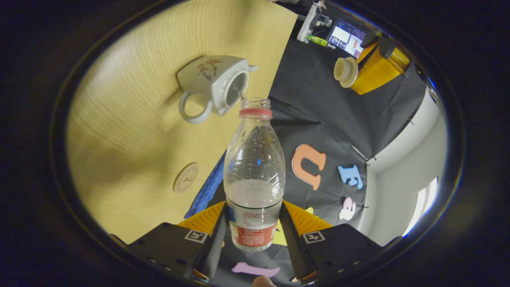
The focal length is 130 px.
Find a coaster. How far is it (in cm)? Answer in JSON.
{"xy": [185, 178], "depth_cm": 28.3}
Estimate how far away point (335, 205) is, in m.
0.737
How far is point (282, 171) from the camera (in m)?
0.112
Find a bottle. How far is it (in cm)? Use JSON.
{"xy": [254, 175], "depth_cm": 10.3}
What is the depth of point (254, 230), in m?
0.108
